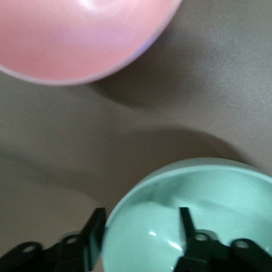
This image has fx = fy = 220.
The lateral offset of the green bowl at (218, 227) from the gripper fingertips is 6 cm right.
